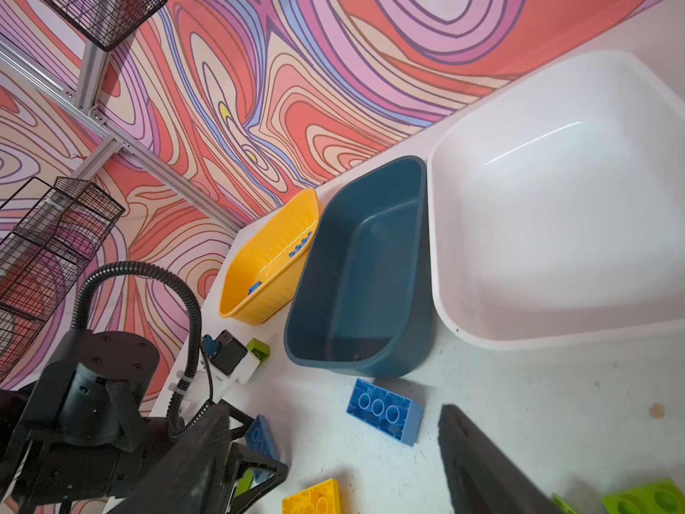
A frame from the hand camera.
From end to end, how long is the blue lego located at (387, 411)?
Approx. 68 millimeters

